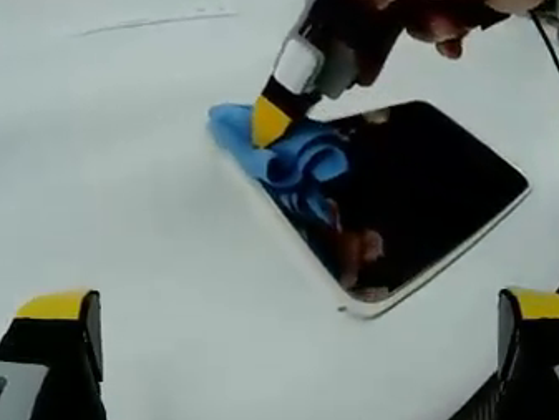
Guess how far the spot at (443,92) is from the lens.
451 millimeters or so.

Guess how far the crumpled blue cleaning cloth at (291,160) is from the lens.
250 millimeters or so.

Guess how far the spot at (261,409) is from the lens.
157 millimeters or so.

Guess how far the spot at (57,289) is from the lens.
188 millimeters or so.

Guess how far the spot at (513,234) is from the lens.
256 millimeters or so.

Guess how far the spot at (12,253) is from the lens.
197 millimeters or so.

